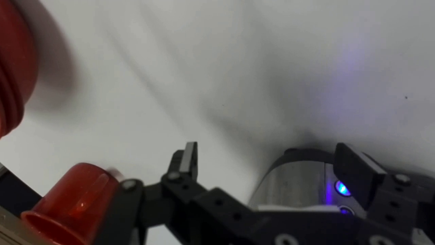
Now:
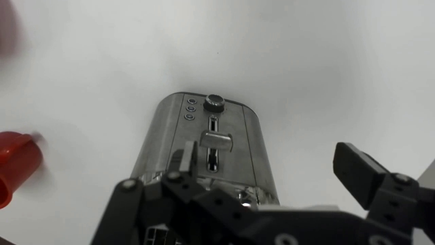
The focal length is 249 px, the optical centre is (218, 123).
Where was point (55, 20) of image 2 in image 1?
[114, 47]
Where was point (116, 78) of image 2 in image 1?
[202, 126]
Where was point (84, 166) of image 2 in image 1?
hidden
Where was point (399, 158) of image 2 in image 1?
out of view
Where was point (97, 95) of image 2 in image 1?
[177, 143]
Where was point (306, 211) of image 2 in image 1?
on the gripper
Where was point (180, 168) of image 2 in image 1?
on the gripper
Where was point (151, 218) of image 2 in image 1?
on the gripper
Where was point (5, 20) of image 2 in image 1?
[56, 47]
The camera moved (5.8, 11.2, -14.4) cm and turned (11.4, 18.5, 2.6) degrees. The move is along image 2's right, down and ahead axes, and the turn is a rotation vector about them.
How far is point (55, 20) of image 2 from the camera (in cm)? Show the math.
Match in image 1: (114, 47)
Lens distortion: small
Without the rotation = (114, 47) rotated by (-11.4, -18.5, -2.6) degrees = (5, 96)
Shift in y = 96 - 20 = 76 px
Pixels from centre = 96 - 123 = -27 px
Depth = (focal length * move down - pixels from centre * move ahead) / shift = (249 * 11.2 - (-27) * (-14.4)) / 76 = (2788.8 - 388.8) / 76 = 2400 / 76 = 31.6 cm
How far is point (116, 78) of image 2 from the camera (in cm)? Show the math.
Match in image 1: (202, 126)
Lens distortion: small
Without the rotation = (202, 126) rotated by (-11.4, -18.5, -2.6) degrees = (116, 182)
Shift in y = 182 - 78 = 104 px
Pixels from centre = 182 - 123 = 59 px
Depth = (focal length * move down - pixels from centre * move ahead) / shift = (249 * 11.2 - 59 * (-14.4)) / 104 = (2788.8 - (-849.6)) / 104 = 3638.4 / 104 = 35.0 cm
